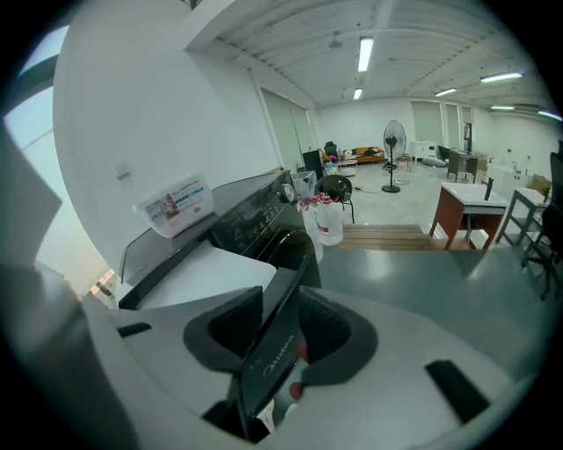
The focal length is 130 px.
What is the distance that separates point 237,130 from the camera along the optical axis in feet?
4.19

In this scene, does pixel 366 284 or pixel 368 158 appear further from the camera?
pixel 368 158

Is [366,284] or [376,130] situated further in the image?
[376,130]

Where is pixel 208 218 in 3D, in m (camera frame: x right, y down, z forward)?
(-0.151, -0.011, 0.257)

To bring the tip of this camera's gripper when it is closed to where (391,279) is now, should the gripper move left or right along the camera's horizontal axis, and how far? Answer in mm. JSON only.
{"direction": "right", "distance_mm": 723}

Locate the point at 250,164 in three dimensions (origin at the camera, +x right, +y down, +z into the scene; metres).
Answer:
(-0.365, -0.698, 1.476)

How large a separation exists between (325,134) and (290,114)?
204.4cm

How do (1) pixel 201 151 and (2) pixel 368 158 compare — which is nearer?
(1) pixel 201 151

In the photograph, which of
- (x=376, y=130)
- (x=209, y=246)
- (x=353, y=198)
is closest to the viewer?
(x=209, y=246)

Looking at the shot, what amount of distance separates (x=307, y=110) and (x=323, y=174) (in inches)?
119.55

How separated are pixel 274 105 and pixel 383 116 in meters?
3.82

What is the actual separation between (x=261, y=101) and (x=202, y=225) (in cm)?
229.4

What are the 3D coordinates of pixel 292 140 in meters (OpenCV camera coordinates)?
(0.279, -2.027, 2.905)

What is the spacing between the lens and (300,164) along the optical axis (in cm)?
330.6

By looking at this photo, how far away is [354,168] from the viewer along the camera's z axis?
3.70 metres

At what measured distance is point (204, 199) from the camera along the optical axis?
0.25m

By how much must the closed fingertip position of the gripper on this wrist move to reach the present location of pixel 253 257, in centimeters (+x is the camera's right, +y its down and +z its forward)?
(-5.9, 3.1, 20.5)

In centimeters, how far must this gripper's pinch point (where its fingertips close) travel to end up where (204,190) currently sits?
24.2

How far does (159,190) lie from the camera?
19.1 cm

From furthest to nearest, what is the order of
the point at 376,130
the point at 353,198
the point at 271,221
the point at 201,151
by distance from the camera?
the point at 376,130, the point at 353,198, the point at 201,151, the point at 271,221

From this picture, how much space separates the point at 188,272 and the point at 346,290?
883mm

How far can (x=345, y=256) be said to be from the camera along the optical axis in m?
0.98

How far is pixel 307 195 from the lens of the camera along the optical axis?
1.72 metres

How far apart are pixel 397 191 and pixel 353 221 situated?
144.7cm

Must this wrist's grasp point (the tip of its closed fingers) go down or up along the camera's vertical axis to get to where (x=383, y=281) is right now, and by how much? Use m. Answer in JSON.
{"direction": "down", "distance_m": 0.323}

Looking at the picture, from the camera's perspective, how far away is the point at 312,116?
3.97 metres

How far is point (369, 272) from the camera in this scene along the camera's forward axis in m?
0.79
